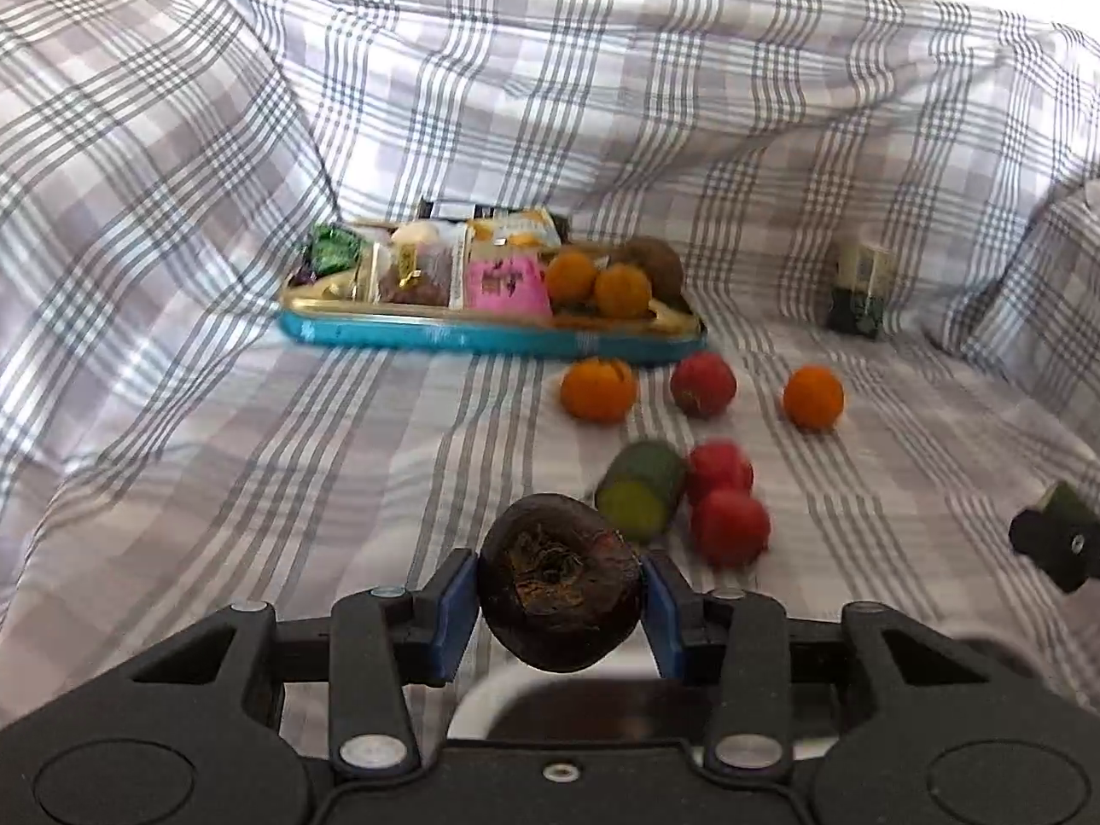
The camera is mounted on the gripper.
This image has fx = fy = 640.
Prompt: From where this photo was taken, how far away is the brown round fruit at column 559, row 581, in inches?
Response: 5.4 in.

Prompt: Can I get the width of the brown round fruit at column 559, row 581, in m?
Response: 0.040 m.

